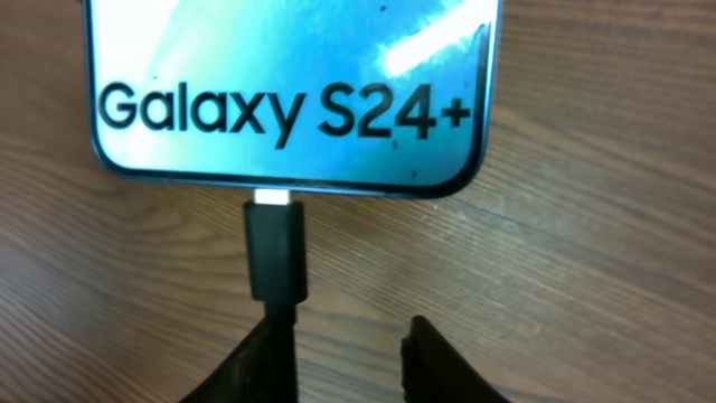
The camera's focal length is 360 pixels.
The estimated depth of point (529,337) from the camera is 22 centimeters.
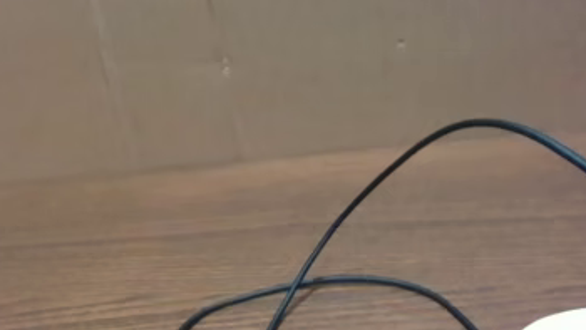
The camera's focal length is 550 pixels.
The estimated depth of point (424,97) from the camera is 61 centimeters.
